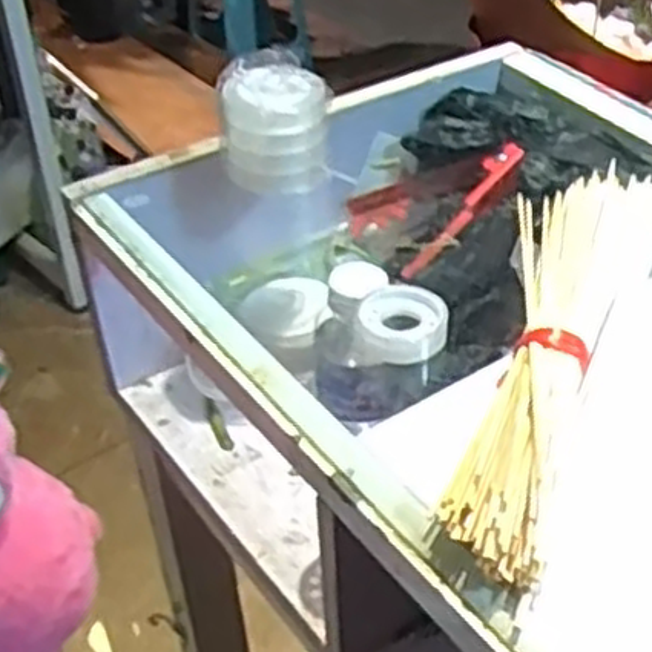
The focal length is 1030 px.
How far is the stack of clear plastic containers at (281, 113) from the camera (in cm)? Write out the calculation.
Opposite edges: (275, 48), (275, 194)
True span ~ 9.7 cm
Span in pixels = 194 - 48 = 146 px
Distance from the camera = focal length * true span / span in pixels = 1030 * 9.7 / 146 = 68.4 cm
